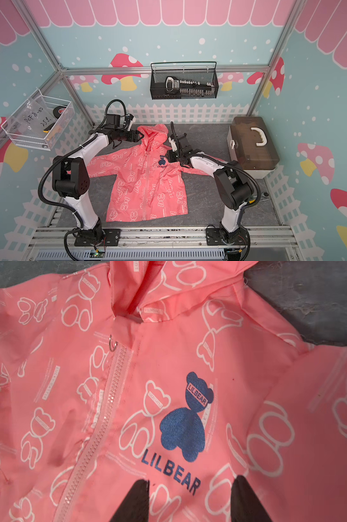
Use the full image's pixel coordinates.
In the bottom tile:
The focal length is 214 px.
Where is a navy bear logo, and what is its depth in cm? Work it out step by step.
Location: (184, 421)
Edge pixels: (174, 449), (209, 387)
Apparent size = sqrt((209 - 174)^2 + (449 - 387)^2) = 71 px
Physical size: about 6.1 cm
Depth = focal length * physical size / apparent size = 214 * 6.1 / 71 = 18.4 cm
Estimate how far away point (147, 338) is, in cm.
22.6
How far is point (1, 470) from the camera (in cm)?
26.9
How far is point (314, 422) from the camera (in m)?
0.139
